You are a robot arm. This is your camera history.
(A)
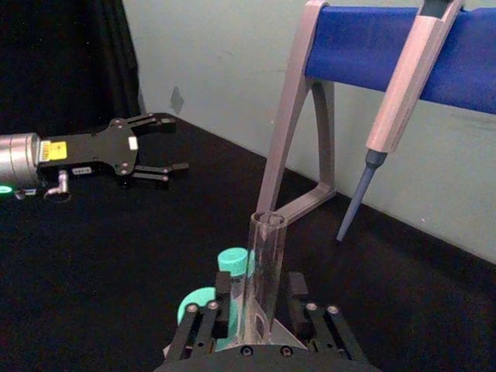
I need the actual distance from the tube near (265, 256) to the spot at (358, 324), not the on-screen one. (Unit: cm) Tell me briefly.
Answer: Roughly 21.6 cm.
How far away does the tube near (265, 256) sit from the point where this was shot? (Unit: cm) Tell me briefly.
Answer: 13.9 cm or so.
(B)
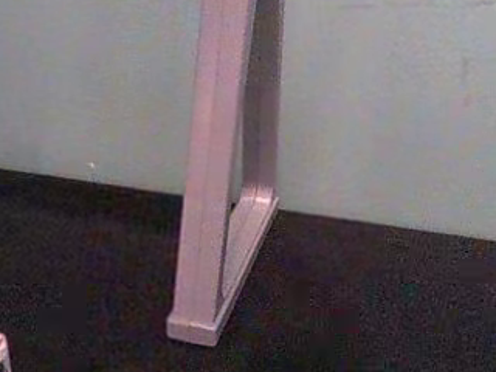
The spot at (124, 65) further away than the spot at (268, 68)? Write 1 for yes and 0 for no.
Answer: 1
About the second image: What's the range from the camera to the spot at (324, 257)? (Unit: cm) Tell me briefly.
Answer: Its depth is about 38.2 cm.
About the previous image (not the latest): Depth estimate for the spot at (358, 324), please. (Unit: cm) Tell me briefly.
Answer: 29.8 cm or so.
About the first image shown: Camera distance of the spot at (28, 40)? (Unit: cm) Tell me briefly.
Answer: Looks like 74.7 cm.
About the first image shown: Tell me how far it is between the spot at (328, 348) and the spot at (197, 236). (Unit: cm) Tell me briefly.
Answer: Estimated: 30.8 cm.
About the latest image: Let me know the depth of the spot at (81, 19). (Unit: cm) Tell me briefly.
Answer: Roughly 43.8 cm.
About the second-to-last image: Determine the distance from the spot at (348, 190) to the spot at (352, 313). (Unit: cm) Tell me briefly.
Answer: About 22.5 cm apart.
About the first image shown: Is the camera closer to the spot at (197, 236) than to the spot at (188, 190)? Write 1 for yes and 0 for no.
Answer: 1
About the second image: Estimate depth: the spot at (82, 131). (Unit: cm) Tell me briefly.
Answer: Roughly 46.9 cm.
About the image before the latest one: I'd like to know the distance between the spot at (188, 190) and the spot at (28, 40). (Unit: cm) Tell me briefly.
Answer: About 62.3 cm apart.
